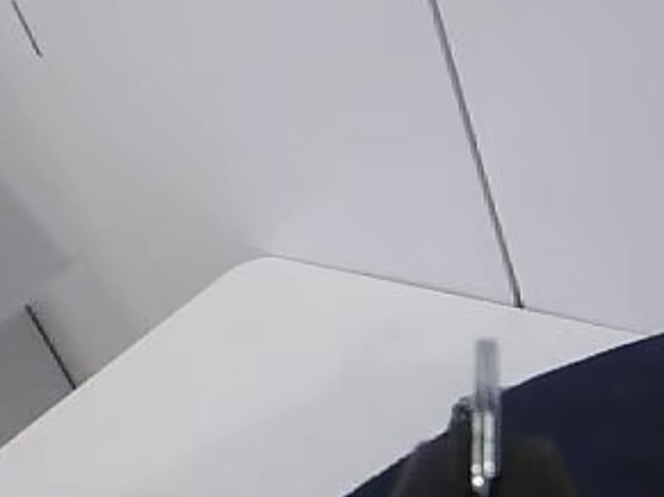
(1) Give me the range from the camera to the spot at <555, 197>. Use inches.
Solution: About 25.6 inches.
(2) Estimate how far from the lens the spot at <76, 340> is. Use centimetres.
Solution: 136.0 centimetres from the camera.
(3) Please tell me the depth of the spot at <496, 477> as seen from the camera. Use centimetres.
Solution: Approximately 10.4 centimetres.
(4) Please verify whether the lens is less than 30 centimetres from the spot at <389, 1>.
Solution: No
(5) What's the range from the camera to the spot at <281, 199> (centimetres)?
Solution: I'd estimate 86.2 centimetres.
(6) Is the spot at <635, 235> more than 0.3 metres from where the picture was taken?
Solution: Yes
